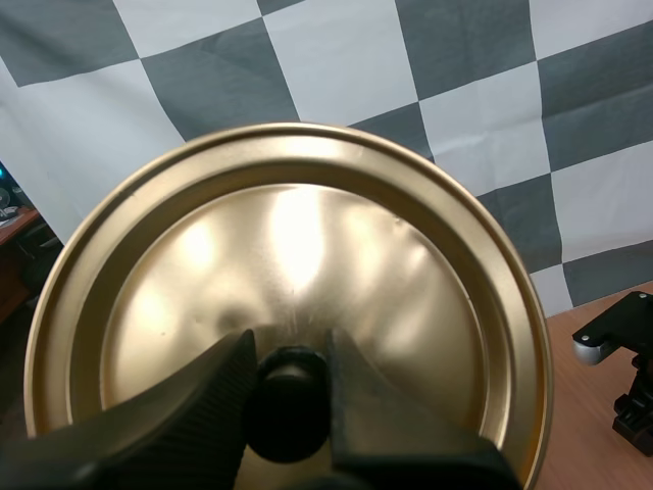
**how about the spot at pixel column 632, row 118, is it farther than 900 mm from the camera
Reply YES or NO.**
NO

**Which lies at the greater depth: the spot at pixel column 53, row 391 or the spot at pixel column 207, row 23?**
spot at pixel column 207, row 23

**Estimate the distance from the camera to the spot at pixel column 530, row 378. I need it in millimetres. Just the number.**
138

**From where this photo was taken, how far away is the spot at pixel column 463, row 231? I need it in millimetres. Just the number.**
144

